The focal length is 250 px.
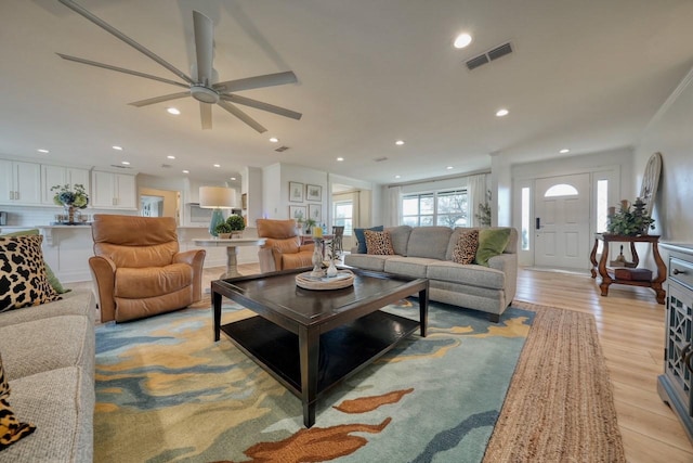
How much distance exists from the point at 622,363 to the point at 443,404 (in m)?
1.35

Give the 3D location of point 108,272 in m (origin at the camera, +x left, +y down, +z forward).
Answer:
(2.03, 0.35, 2.14)

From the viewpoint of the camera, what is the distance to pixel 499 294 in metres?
2.27

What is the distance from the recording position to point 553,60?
6.87 feet

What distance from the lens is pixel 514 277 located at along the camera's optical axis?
2.67 metres

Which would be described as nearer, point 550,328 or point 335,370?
point 335,370

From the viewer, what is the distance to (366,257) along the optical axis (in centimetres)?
342

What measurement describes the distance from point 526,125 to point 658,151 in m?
1.61

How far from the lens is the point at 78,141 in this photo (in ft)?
13.1

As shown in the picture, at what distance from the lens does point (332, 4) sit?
159cm

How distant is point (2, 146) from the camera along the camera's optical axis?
167 inches

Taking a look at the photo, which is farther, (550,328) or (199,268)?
(199,268)

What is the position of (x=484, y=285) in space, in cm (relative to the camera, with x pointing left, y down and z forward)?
(-129, 51, 235)

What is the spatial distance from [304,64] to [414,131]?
2.07 metres

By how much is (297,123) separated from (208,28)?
187 centimetres

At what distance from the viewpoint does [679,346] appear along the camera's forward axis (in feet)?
3.85

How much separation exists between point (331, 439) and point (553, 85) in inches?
135

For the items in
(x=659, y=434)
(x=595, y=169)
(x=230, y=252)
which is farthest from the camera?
(x=595, y=169)

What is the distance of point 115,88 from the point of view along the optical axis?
2494 millimetres

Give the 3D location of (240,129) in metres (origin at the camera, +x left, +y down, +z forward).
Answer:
(1.52, -1.46, 3.61)

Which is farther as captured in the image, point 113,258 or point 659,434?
point 113,258

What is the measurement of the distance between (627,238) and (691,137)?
1.28m

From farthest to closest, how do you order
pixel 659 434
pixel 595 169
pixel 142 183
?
1. pixel 142 183
2. pixel 595 169
3. pixel 659 434
